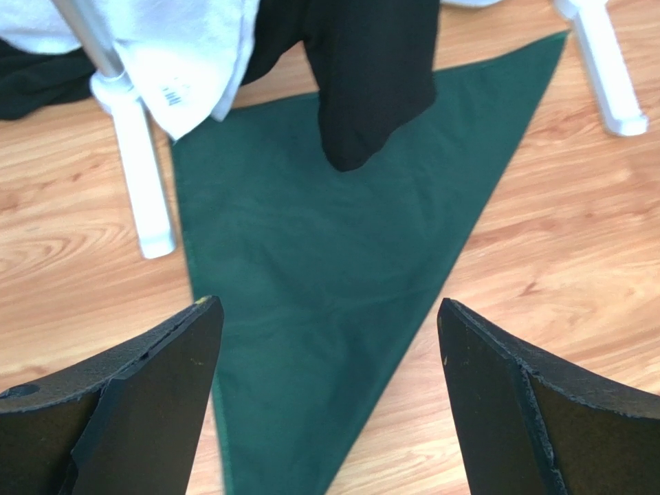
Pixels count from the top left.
Looking at the spot at (228, 370) and the spot at (532, 124), the one further back is the spot at (532, 124).
From the lens, the spot at (342, 138) is about 14.4 inches away.
Weighing the spot at (280, 470) against the spot at (531, 158) for camera distance, the nearer is the spot at (280, 470).
The spot at (531, 158) and the spot at (228, 370) sit about 15.3 inches from each other.
